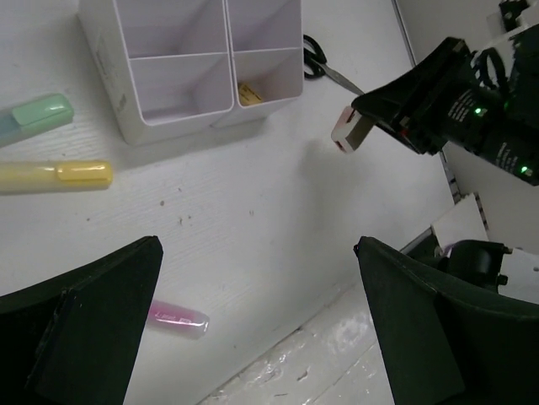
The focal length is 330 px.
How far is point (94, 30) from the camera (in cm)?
29.0
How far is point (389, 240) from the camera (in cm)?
54.7
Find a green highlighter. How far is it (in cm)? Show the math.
Location: (34, 117)
Edge pixels: (28, 102), (38, 133)
Size in pixels = √((38 - 28)² + (133 - 102)²) = 33 px
Actual size ≈ 2.6 cm
Distance from the camera = focal length × actual size / size in pixels = 330 × 2.6 / 33 = 26.0 cm
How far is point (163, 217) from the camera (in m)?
0.343
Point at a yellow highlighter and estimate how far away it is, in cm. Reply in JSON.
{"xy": [56, 176], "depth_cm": 28.1}
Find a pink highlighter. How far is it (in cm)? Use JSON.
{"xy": [178, 318], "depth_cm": 33.1}
